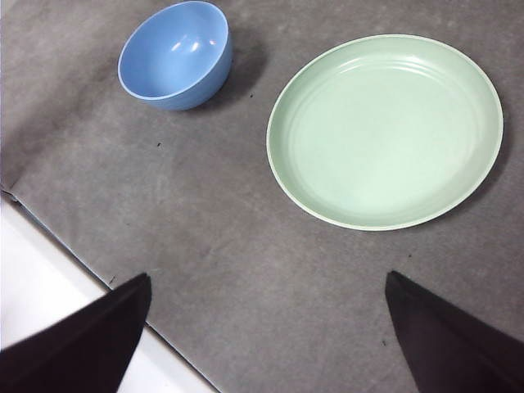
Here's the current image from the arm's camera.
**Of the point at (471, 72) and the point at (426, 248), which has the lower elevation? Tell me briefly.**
The point at (426, 248) is lower.

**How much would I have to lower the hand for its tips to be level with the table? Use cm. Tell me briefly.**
The drop is 19.8 centimetres.

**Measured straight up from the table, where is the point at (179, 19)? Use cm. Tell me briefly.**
It's 3.8 centimetres up.

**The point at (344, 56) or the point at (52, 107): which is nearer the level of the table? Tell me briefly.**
It's the point at (52, 107).

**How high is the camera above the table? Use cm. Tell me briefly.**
The camera is at 31.7 centimetres.

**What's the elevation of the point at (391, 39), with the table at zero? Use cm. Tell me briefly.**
Its height is 2.4 centimetres.

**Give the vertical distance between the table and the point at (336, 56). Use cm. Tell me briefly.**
Its height is 2.3 centimetres.

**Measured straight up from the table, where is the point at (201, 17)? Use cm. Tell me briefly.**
Its height is 3.9 centimetres.

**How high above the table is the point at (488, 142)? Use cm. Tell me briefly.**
It's 1.9 centimetres up.

